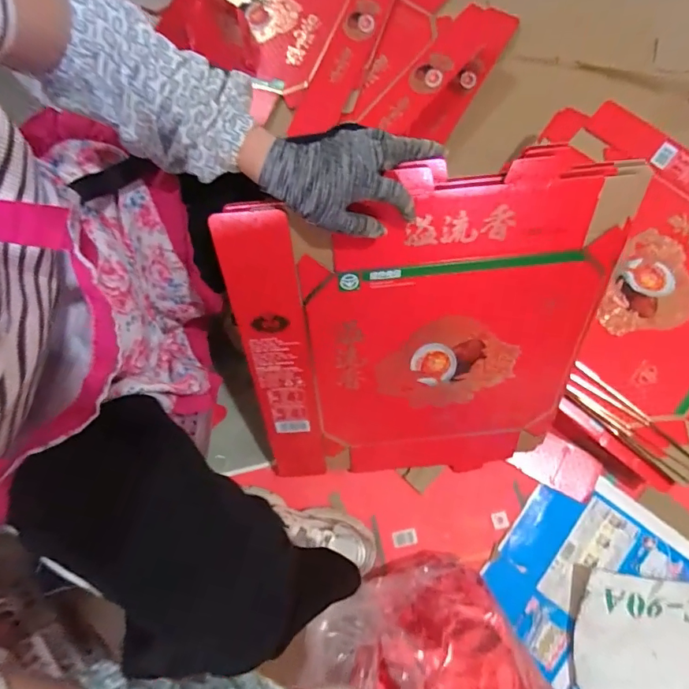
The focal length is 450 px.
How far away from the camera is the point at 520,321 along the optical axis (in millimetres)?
619

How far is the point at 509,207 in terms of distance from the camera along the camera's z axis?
1.554 ft

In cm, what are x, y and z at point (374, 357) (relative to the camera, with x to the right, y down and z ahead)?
(3.9, 1.7, 60.3)

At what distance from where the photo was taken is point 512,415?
28.09 inches

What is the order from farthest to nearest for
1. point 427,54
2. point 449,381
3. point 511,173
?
1. point 427,54
2. point 449,381
3. point 511,173

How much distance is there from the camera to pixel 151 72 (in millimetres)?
377

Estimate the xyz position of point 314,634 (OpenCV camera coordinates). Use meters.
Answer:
(-0.045, 0.426, 0.668)

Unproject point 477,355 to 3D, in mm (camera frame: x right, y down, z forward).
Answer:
(179, 14, 612)

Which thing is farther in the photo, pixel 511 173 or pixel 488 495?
pixel 488 495

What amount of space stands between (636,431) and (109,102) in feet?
2.63

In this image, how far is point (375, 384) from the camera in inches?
24.93

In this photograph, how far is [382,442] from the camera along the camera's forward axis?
28.21 inches

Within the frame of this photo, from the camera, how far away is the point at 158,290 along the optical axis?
1.776 ft

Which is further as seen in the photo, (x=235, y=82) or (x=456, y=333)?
(x=456, y=333)

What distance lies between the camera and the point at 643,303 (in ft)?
2.41

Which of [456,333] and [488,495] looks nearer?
[456,333]

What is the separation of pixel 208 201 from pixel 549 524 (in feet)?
2.38

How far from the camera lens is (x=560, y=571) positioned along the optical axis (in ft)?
2.45

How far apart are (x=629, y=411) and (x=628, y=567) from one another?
265mm

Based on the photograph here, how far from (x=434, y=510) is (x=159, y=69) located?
0.73 meters

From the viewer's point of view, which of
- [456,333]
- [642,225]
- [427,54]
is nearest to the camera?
[456,333]

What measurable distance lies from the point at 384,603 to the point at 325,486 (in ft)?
0.67

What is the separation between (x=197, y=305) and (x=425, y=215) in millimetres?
300
